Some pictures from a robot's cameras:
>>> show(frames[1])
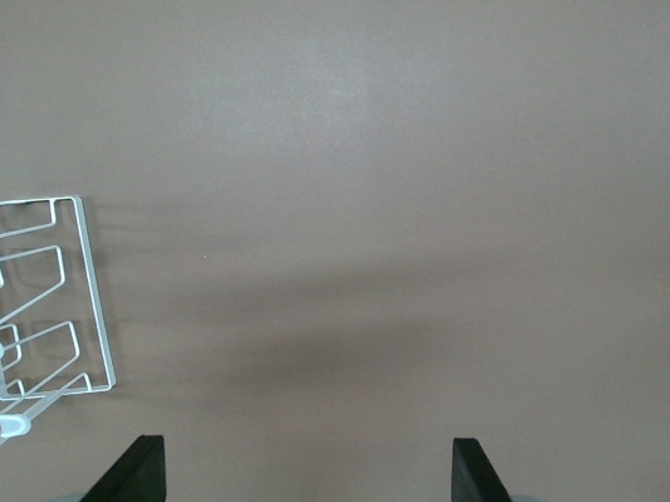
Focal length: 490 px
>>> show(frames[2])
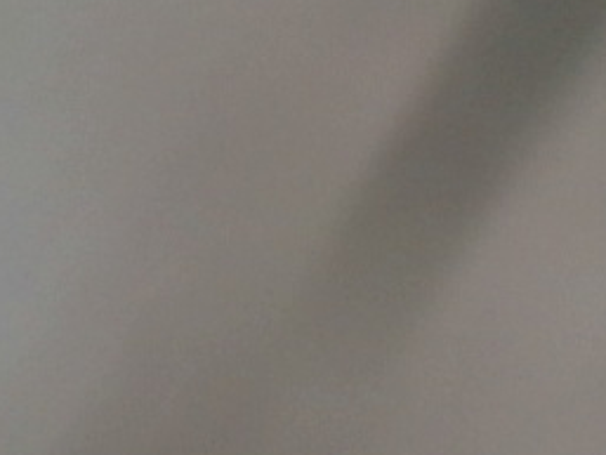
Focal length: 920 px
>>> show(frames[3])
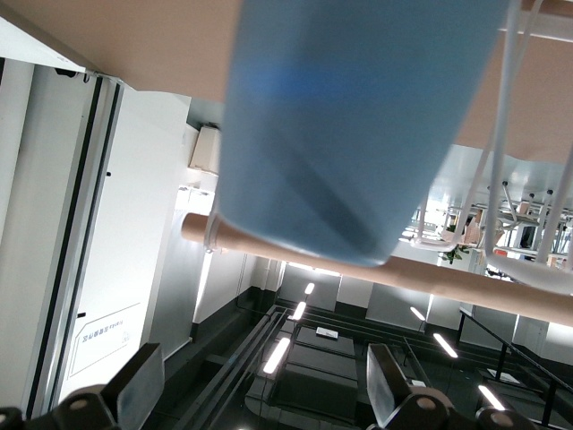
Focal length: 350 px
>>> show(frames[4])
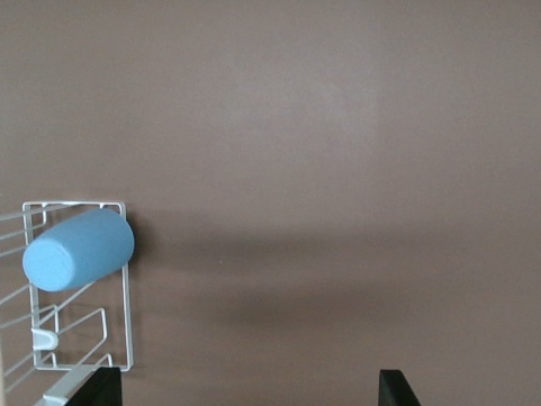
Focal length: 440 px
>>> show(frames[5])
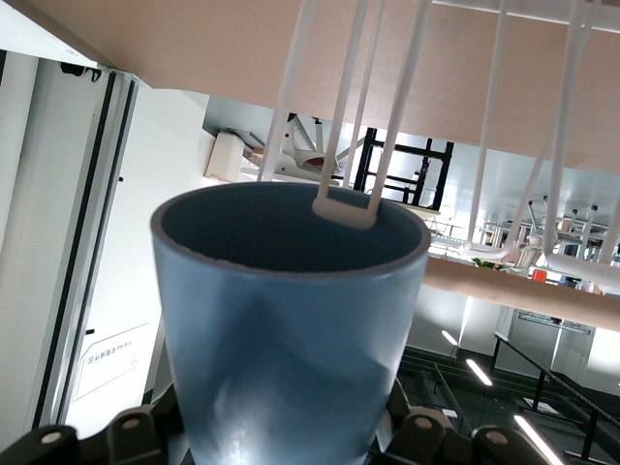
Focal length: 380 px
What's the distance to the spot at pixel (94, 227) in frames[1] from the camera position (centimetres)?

Approx. 54.3 cm.

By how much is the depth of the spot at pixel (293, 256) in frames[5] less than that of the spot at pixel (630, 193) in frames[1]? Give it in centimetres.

38.7 cm.

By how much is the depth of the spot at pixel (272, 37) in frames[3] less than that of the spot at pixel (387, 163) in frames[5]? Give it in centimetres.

3.5 cm.

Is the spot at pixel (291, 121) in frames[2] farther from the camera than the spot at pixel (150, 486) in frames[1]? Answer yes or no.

Yes.

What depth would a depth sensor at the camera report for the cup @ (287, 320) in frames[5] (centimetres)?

Approx. 9.2 cm.

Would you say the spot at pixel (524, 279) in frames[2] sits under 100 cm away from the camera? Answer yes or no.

Yes.

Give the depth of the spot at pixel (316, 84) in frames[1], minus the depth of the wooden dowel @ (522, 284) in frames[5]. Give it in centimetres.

36.9 cm.

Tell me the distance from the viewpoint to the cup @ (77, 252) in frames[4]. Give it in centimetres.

Approx. 43.1 cm.

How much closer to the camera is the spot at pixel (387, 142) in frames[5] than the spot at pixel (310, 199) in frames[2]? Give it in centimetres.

43.5 cm.

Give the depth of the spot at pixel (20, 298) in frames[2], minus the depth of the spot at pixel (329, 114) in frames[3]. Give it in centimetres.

40.1 cm.

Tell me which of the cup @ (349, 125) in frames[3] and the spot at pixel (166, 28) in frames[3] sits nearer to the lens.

The cup @ (349, 125) in frames[3].

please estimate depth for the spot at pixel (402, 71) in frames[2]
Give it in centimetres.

Approx. 61.9 cm.

